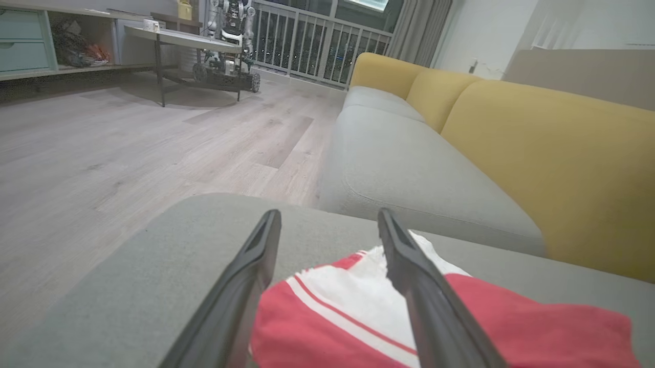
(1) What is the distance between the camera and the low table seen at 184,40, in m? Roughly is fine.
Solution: Approx. 1.57 m
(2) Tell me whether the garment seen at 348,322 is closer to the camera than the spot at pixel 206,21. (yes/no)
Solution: Yes
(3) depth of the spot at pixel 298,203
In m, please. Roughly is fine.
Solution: Approx. 1.08 m
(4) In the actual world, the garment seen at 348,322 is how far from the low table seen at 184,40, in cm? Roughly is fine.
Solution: Approx. 199 cm
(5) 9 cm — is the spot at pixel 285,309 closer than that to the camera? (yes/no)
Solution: No
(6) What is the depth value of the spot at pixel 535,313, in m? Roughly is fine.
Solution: Approx. 0.25 m
